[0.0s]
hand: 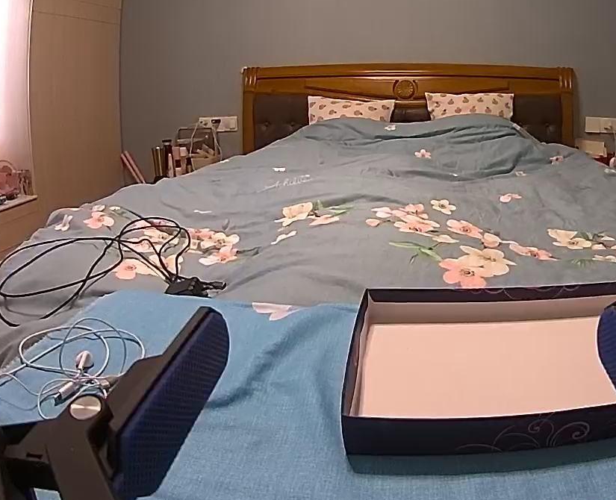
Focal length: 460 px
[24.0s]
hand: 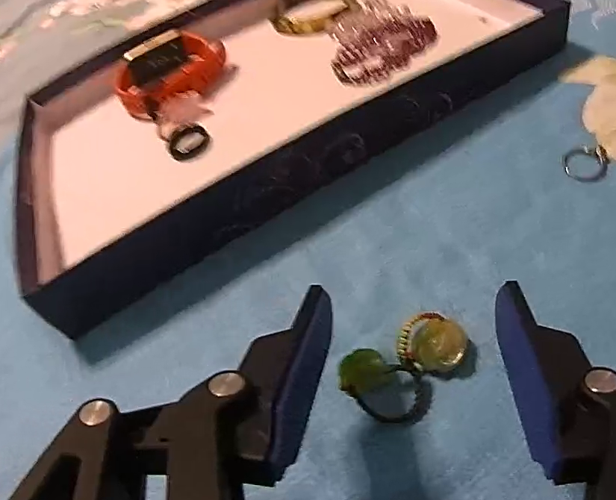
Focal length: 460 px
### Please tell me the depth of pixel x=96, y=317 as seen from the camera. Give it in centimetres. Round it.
roughly 17 cm

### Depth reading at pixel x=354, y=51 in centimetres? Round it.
roughly 24 cm

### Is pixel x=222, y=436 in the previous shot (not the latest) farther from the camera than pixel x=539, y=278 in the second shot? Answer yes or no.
yes

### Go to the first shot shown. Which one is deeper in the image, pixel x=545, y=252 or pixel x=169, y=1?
pixel x=169, y=1

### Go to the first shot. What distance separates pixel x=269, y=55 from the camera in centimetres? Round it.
roughly 241 cm

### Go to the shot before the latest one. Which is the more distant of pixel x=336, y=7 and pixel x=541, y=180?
pixel x=336, y=7

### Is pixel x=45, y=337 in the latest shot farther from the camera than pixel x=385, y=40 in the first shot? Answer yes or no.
no

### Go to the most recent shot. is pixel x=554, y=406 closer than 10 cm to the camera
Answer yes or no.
yes

